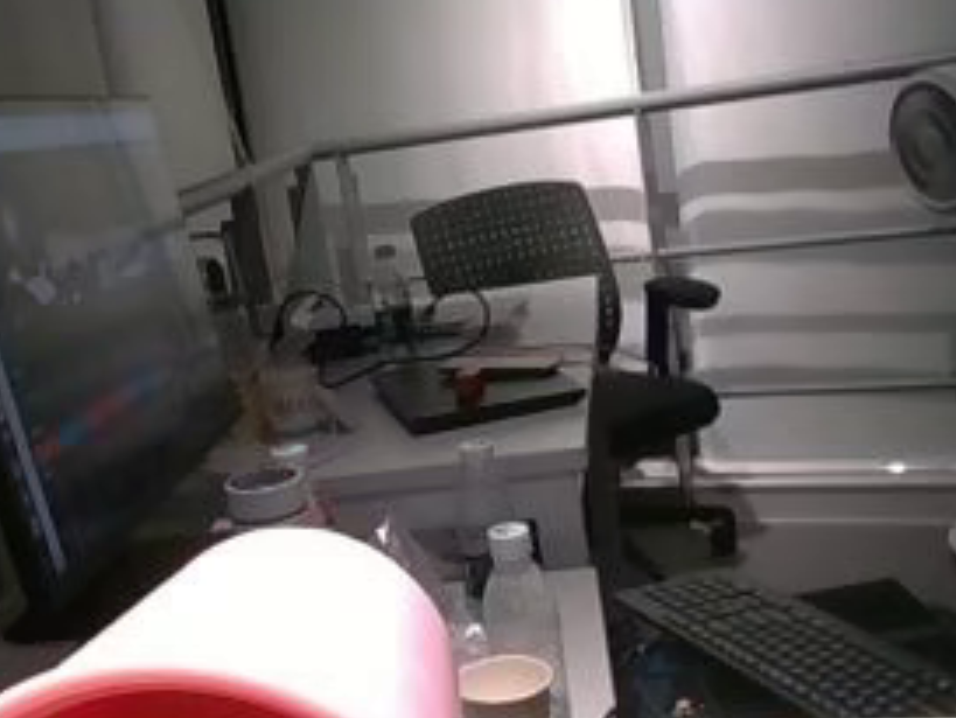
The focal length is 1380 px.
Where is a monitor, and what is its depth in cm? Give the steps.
Pixel: (54, 337)
Edge pixels: (5, 101), (140, 525)
Span in the image = √((140 − 5)² + (525 − 101)²) = 445 px
Real span ≈ 36.3 cm
Distance from the camera = focal length × real span / span in the image = 1380 × 36.3 / 445 = 112.6 cm
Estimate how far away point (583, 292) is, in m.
2.277
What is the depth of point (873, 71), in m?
2.727
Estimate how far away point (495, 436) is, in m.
1.503
